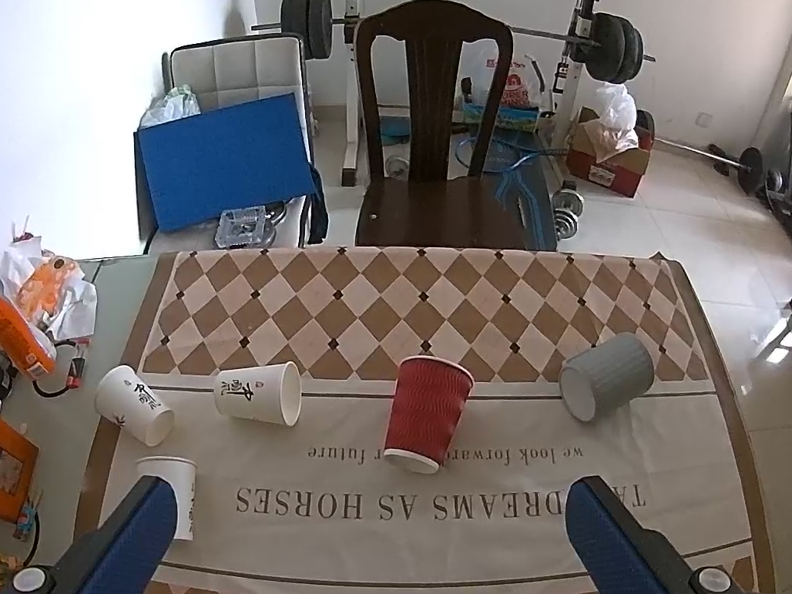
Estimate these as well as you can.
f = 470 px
If the picture were reflected across its vertical centre line, is the white printed cup at (170, 463) then to the right or left of the red ribbed paper cup at (431, 387)?
Answer: right
In the camera view, does sliding the red ribbed paper cup at (431, 387) toward the white printed cup at (170, 463) mean moving it left or right?
Answer: left
